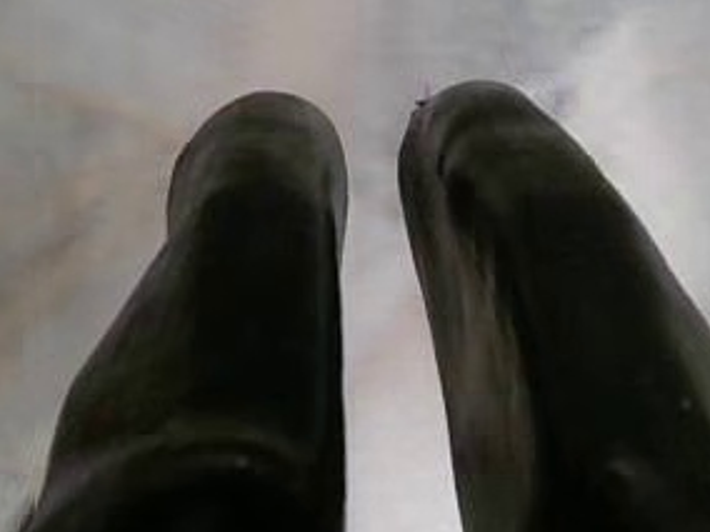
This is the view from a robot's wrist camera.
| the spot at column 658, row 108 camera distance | 65.1 cm |
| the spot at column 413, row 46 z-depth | 63.8 cm |
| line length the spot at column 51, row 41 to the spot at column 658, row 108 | 38.9 cm |
